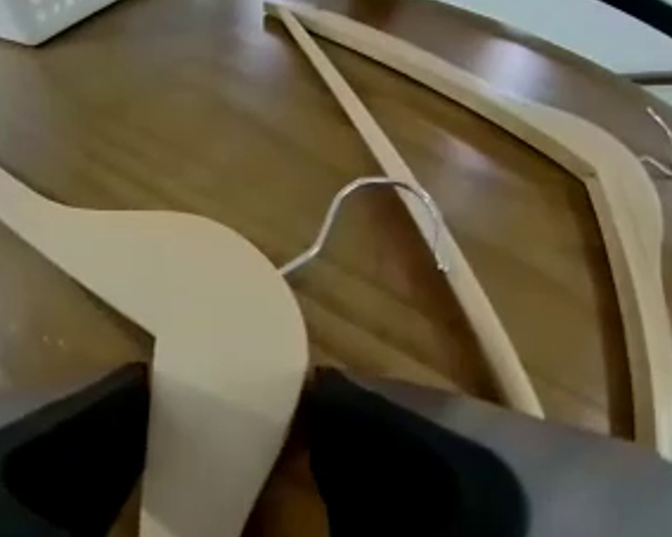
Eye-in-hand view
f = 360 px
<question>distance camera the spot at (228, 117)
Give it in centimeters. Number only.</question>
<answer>17.6</answer>
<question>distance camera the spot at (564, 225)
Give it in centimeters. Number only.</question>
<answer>17.3</answer>
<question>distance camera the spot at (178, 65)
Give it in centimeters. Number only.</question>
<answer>19.4</answer>
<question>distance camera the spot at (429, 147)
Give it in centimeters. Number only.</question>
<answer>18.5</answer>
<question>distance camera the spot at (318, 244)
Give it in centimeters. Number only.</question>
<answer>14.9</answer>
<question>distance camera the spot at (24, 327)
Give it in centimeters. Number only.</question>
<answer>10.0</answer>
